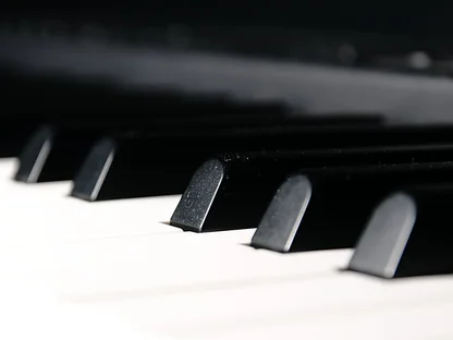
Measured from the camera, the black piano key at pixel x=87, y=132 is 39 cm away.
